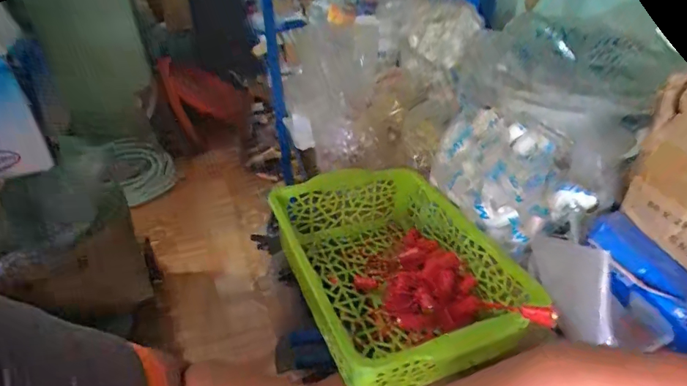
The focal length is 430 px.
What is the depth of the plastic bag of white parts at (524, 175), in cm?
54.3
